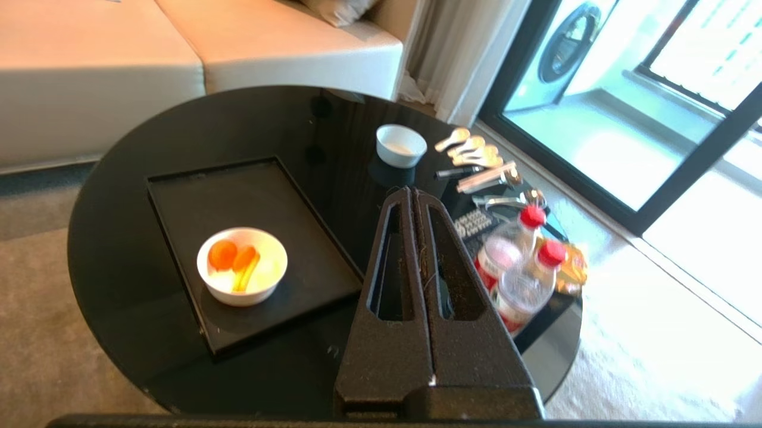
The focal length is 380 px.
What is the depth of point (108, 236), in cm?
57.6
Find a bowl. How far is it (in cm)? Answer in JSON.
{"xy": [268, 272], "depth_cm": 57.5}
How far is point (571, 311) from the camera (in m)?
0.708
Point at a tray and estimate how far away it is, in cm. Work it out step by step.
Position in the image: (210, 200)
Opposite edges: (177, 267), (316, 212)
Span in the image = √((316 − 177)² + (267 − 212)²) = 149 px
Real span ≈ 24.7 cm
Distance from the camera = focal length × real span ÷ span in the image = 380 × 24.7 ÷ 149 = 63.0 cm
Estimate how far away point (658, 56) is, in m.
1.644
